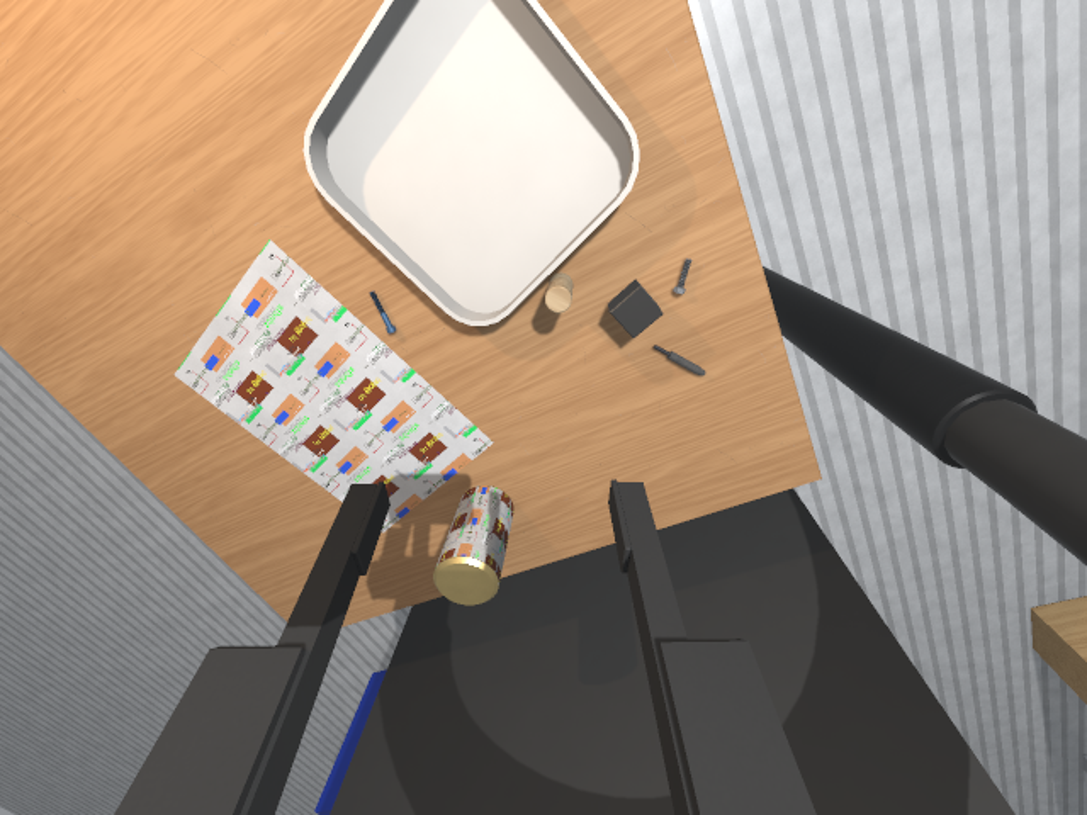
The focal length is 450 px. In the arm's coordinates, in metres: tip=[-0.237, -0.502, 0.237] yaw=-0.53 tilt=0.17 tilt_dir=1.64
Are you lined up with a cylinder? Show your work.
Cylinder: pixel (559, 292)
Spot straight below the gripper: (556, 273)
Offset right in the image ≈ 0.006 m
Offset up in the image ≈ -0.005 m
Image right, in the arm's axes = (cos(yaw), sin(yaw)) = (cos(-0.53), sin(-0.53)) = (0.863, -0.506)
Image up, in the arm's axes = (-sin(yaw), cos(yaw)) = (0.506, 0.863)
Move = offset right · image right + offset up · image up = 0.006 · (0.863, -0.506) + (-0.005) · (0.506, 0.863) = (0.003, -0.007) m
New position = tip + move = (-0.237, -0.502) + (0.003, -0.007) = (-0.234, -0.509) m
Distance to move = √(0.003² + (-0.007)²) = 0.008 m
Lined up (within 0.02 m)? 0.008 < 0.02, so yes
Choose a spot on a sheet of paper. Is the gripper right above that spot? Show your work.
Sheet of paper: pixel (326, 389)
Spot straight below the gripper: (556, 273)
Offset right in the image ≈ -0.251 m
Offset up in the image ≈ -0.130 m
Image right, in the arm's axes = (cos(yaw), sin(yaw)) = (cos(-0.53), sin(-0.53)) = (0.863, -0.506)
Image up, in the arm's axes = (-sin(yaw), cos(yaw)) = (0.506, 0.863)
Move = offset right · image right + offset up · image up = -0.251 · (0.863, -0.506) + (-0.130) · (0.506, 0.863) = (-0.282, 0.015) m
New position = tip + move = (-0.237, -0.502) + (-0.282, 0.015) = (-0.519, -0.487) m
Distance to move = √((-0.282)² + 0.015²) = 0.282 m
Lined up (within 0.02 m)? 0.282 ≥ 0.02, so no
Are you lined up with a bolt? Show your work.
Bolt: pixel (683, 277)
Spot straight below the gripper: (556, 273)
Offset right in the image ≈ 0.116 m
Offset up in the image ≈ 0.000 m
Image right, in the arm's axes = (cos(yaw), sin(yaw)) = (cos(-0.53), sin(-0.53)) = (0.863, -0.506)
Image up, in the arm's axes = (-sin(yaw), cos(yaw)) = (0.506, 0.863)
Move = offset right · image right + offset up · image up = 0.116 · (0.863, -0.506) + 0.000 · (0.506, 0.863) = (0.100, -0.059) m
New position = tip + move = (-0.237, -0.502) + (0.100, -0.059) = (-0.137, -0.561) m
Distance to move = √(0.100² + (-0.059)²) = 0.116 m
Lined up (within 0.02 m)? 0.116 ≥ 0.02, so no
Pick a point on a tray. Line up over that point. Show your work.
Tray: pixel (471, 148)
Spot straight below the gripper: (556, 273)
Offset right in the image ≈ -0.074 m
Offset up in the image ≈ 0.102 m
Image right, in the arm's axes = (cos(yaw), sin(yaw)) = (cos(-0.53), sin(-0.53)) = (0.863, -0.506)
Image up, in the arm's axes = (-sin(yaw), cos(yaw)) = (0.506, 0.863)
Move = offset right · image right + offset up · image up = -0.074 · (0.863, -0.506) + 0.102 · (0.506, 0.863) = (-0.012, 0.125) m
New position = tip + move = (-0.237, -0.502) + (-0.012, 0.125) = (-0.249, -0.377) m
Distance to move = √((-0.012)² + 0.125²) = 0.126 m
Lined up to begin with (within 0.02 m)? 0.126 ≥ 0.02, so no
